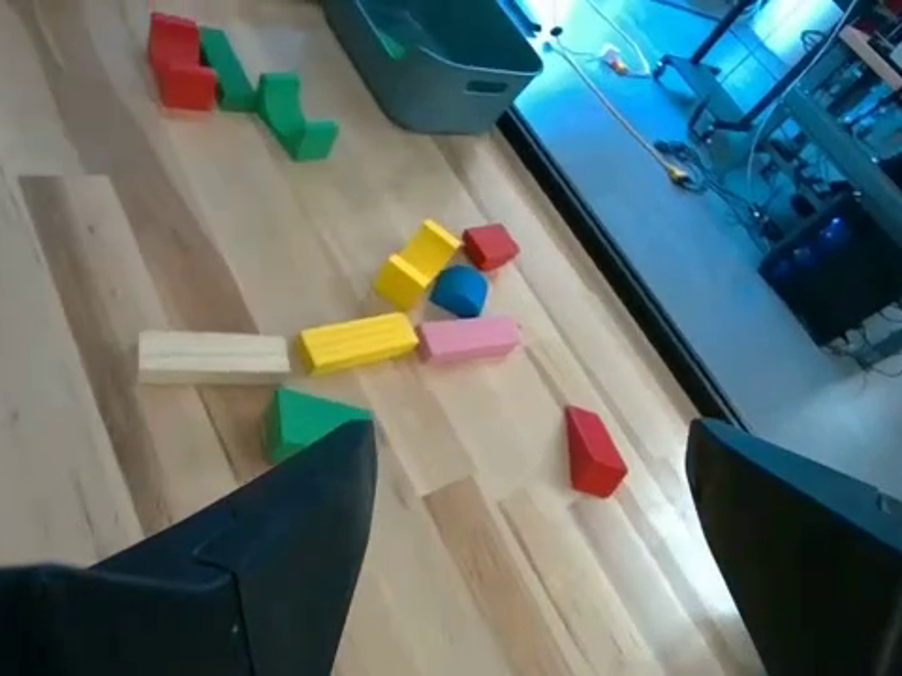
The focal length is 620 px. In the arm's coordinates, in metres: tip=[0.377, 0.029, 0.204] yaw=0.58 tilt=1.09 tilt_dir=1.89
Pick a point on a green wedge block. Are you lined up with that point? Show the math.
Green wedge block: at (305, 415)
Going straight down, the gripper lands at: (278, 664)
Offset right in the image ~ -0.013 m (as if seen from straight overhead; perspective puts the point's pixel right of the landing spot)
Offset up in the image ~ 0.109 m
Image right, in the arm's axes = (cos(yaw), sin(yaw)) = (cos(0.58), sin(0.58)) = (0.836, 0.548)
Image up, in the arm's axes = (-sin(yaw), cos(yaw)) = (-0.548, 0.836)
Move = offset right * image right + offset up * image up = -0.013 * (0.836, 0.548) + 0.109 * (-0.548, 0.836) = (-0.071, 0.084) m
Target = tip + move = (0.377, 0.029) + (-0.071, 0.084) = (0.306, 0.113) m
Length of the move = sqrt((-0.071)**2 + 0.084**2) = 0.110 m
Lined up (within 0.02 m)? 0.110 >= 0.02, so no
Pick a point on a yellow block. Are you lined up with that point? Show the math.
Yellow block: at (363, 340)
Going straight down, the gripper lands at: (278, 664)
Offset right in the image ~ 0.012 m
Offset up in the image ~ 0.172 m
Image right, in the arm's axes = (cos(yaw), sin(yaw)) = (cos(0.58), sin(0.58)) = (0.836, 0.548)
Image up, in the arm's axes = (-sin(yaw), cos(yaw)) = (-0.548, 0.836)
Move = offset right * image right + offset up * image up = 0.012 * (0.836, 0.548) + 0.172 * (-0.548, 0.836) = (-0.084, 0.150) m
Target = tip + move = (0.377, 0.029) + (-0.084, 0.150) = (0.293, 0.179) m
Length of the move = sqrt((-0.084)**2 + 0.150**2) = 0.172 m
Lined up (within 0.02 m)? 0.172 >= 0.02, so no
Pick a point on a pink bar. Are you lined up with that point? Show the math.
Pink bar: at (459, 338)
Going straight down, the gripper lands at: (278, 664)
Offset right in the image ~ 0.075 m
Offset up in the image ~ 0.197 m
Image right, in the arm's axes = (cos(yaw), sin(yaw)) = (cos(0.58), sin(0.58)) = (0.836, 0.548)
Image up, in the arm's axes = (-sin(yaw), cos(yaw)) = (-0.548, 0.836)
Move = offset right * image right + offset up * image up = 0.075 * (0.836, 0.548) + 0.197 * (-0.548, 0.836) = (-0.045, 0.206) m
Target = tip + move = (0.377, 0.029) + (-0.045, 0.206) = (0.332, 0.235) m
Length of the move = sqrt((-0.045)**2 + 0.206**2) = 0.211 m
Lined up (within 0.02 m)? 0.211 >= 0.02, so no
